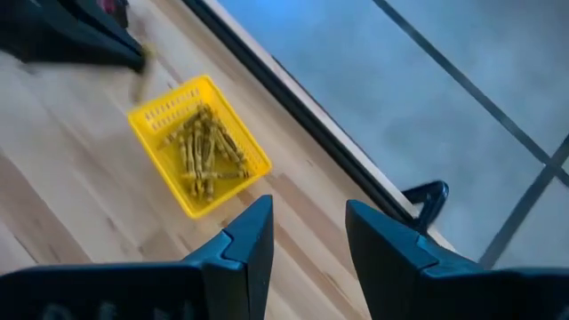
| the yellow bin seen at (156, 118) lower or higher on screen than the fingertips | higher |
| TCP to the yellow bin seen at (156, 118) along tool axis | 27 cm |
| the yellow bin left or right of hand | left |
